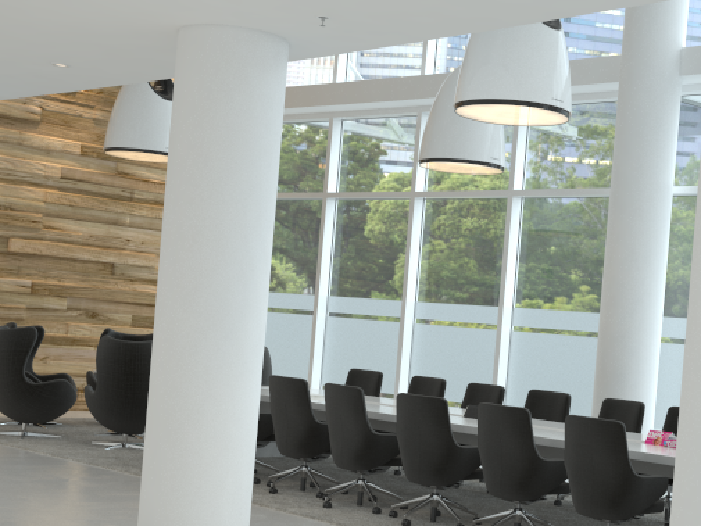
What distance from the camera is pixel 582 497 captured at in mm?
7876

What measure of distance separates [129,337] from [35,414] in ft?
8.79

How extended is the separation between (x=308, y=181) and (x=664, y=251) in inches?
245

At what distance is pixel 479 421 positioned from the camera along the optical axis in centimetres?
860

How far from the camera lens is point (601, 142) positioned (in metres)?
14.0

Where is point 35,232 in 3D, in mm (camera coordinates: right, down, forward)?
(-3994, -373, 16166)

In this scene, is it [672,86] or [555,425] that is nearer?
[555,425]

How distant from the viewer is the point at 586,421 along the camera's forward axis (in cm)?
780

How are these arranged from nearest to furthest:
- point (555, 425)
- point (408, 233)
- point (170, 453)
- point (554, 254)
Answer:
point (170, 453), point (555, 425), point (554, 254), point (408, 233)

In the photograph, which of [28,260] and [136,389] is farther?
[28,260]

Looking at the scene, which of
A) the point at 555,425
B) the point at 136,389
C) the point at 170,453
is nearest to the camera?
the point at 170,453

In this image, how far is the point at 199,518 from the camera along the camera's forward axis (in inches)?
281

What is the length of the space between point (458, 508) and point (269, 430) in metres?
2.20

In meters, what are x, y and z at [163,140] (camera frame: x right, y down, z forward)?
(-1.99, -1.30, 13.55)

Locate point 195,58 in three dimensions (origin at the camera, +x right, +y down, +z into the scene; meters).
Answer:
(-0.89, -1.17, 7.31)

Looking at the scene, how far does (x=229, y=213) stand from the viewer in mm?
7228

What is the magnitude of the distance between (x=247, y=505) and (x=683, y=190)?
728 centimetres

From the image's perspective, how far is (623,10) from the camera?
13944 mm

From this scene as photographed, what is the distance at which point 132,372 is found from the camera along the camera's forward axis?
12.2 metres

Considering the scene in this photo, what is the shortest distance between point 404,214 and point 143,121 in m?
3.98

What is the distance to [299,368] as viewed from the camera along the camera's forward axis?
17.2 m

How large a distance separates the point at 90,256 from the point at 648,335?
7.77 meters

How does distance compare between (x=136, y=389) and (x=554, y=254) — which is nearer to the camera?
(x=136, y=389)
